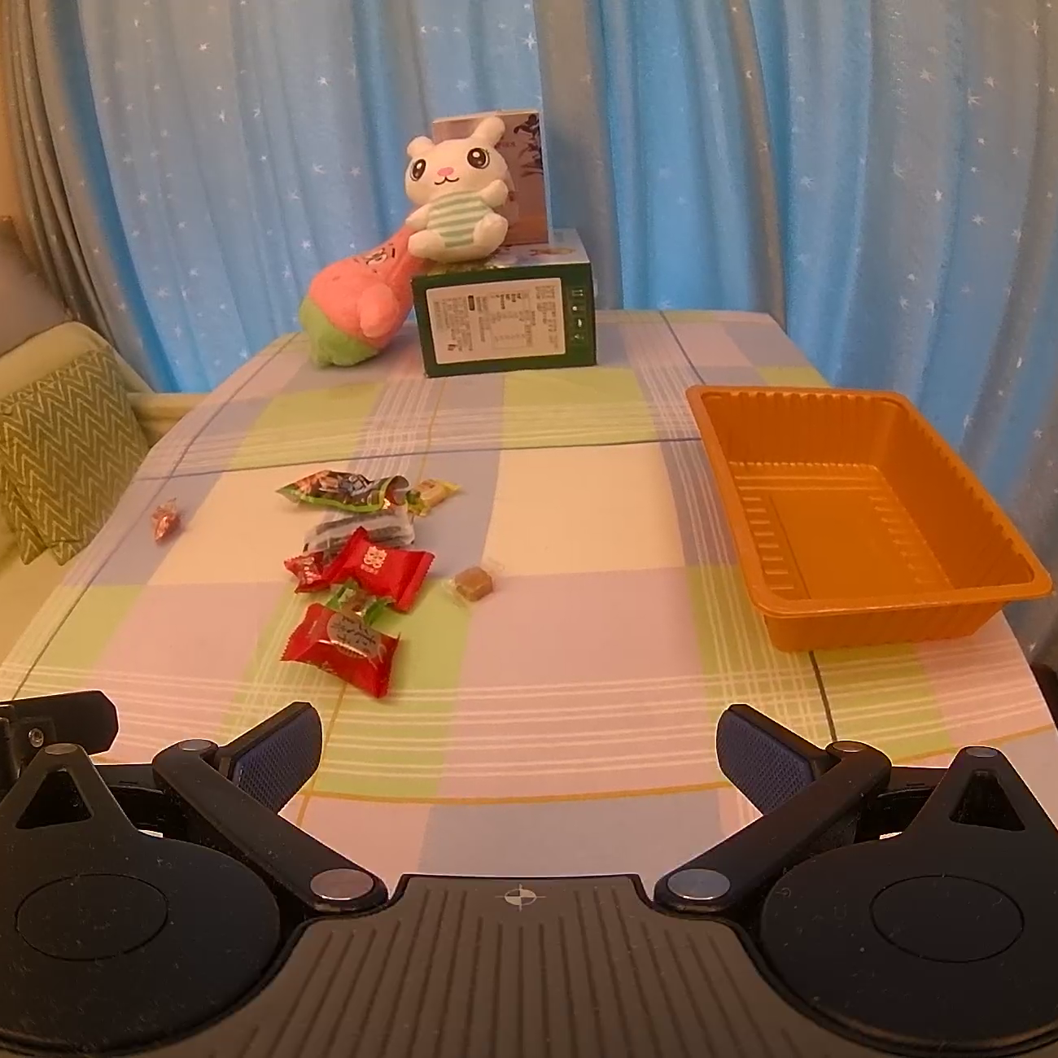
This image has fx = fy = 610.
Would a 1 inch slot accommodate the red packet seen at (342, 648) widthwise? (Y/N)
N
Of the two, the red packet seen at (342, 648) and the small brown candy seen at (473, 583), which one is farther back?
the small brown candy
How far from the red packet seen at (342, 648) is the small brown candy seen at (473, 583) (inches)? Roughly is fine.
4 inches
Where along the depth axis is the orange tray seen at (870, 522), counting from the camera (inches)? Roughly is fine.
17 inches
